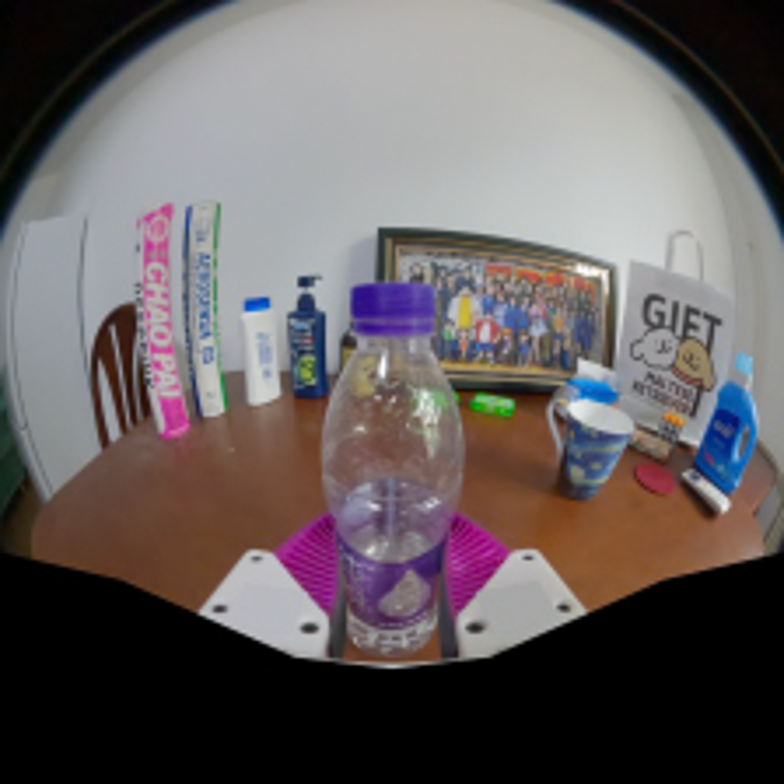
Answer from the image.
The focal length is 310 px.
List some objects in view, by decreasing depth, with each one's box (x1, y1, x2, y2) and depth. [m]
framed group photo: [378, 228, 616, 392]; 0.629 m
green plastic object: [469, 392, 514, 416]; 0.548 m
dark blue pump bottle: [287, 276, 329, 399]; 0.535 m
white bottle: [242, 298, 280, 406]; 0.499 m
pink cardboard tube: [136, 203, 189, 438]; 0.352 m
blue patterned mug: [550, 399, 634, 500]; 0.272 m

